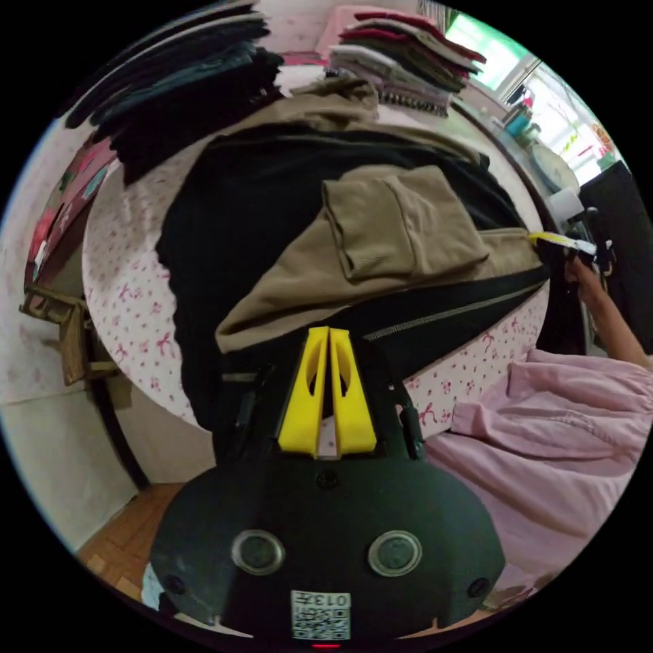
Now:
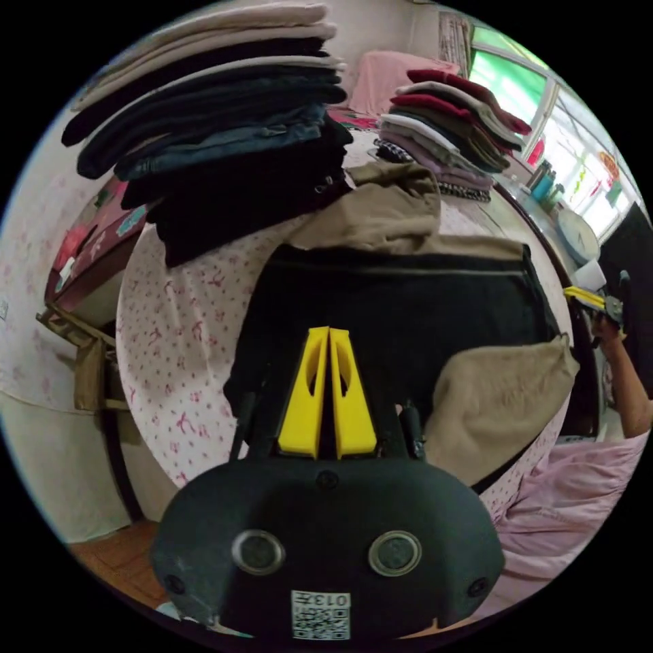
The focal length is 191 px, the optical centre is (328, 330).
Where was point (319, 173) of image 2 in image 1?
[254, 88]
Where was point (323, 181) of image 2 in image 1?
[257, 93]
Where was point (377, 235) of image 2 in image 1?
[296, 115]
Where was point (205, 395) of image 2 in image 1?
[143, 260]
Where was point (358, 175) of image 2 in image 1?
[297, 90]
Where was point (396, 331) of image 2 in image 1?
[311, 176]
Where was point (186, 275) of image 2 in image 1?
[140, 185]
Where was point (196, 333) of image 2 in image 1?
[143, 218]
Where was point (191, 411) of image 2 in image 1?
[131, 278]
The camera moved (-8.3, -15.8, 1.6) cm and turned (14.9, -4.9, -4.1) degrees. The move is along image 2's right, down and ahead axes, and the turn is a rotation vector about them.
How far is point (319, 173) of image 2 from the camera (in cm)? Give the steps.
In image 1: (254, 88)
Lens distortion: too large to triangulate
Estimated depth ≈ 28.4 cm
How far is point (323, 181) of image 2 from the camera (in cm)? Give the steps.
In image 1: (257, 93)
Lens distortion: too large to triangulate
Estimated depth ≈ 30.3 cm
